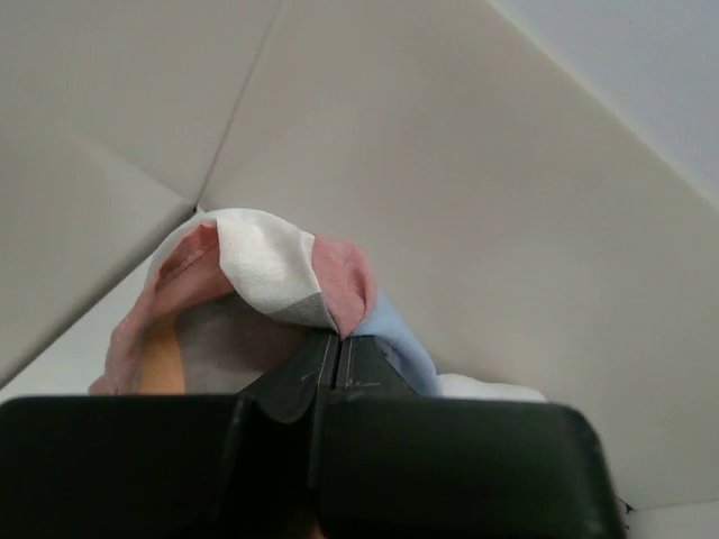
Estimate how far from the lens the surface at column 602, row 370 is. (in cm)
75.0 centimeters
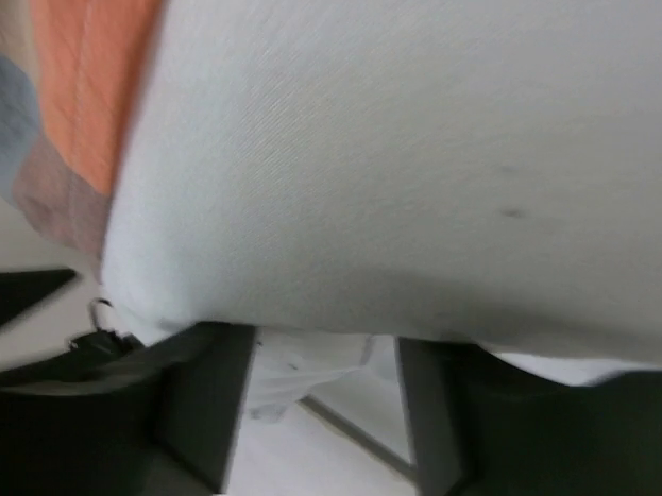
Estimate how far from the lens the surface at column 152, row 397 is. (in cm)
7.0 centimeters
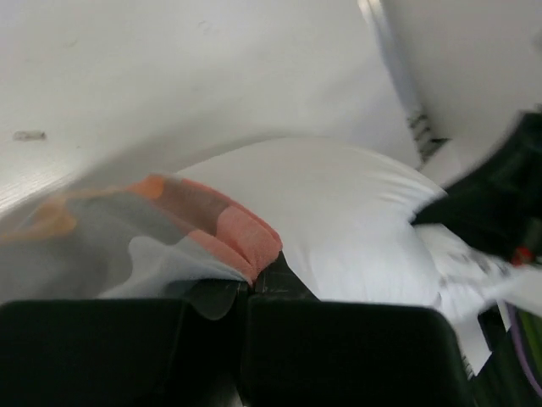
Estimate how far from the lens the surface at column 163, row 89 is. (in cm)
42.3 centimeters
